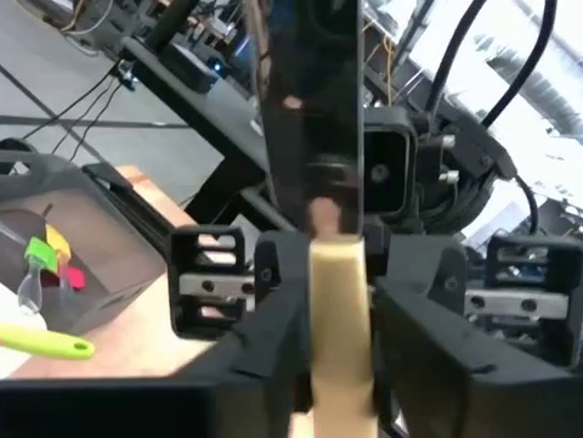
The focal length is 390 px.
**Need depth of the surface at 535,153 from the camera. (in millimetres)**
About 4034 mm

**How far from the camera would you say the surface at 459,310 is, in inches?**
About 5.9 in

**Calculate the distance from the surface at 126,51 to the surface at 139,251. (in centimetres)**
About 66.4 cm

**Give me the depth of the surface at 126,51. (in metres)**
About 0.925 m

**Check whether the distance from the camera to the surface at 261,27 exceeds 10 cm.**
No

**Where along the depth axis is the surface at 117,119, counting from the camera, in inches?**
About 118.7 in

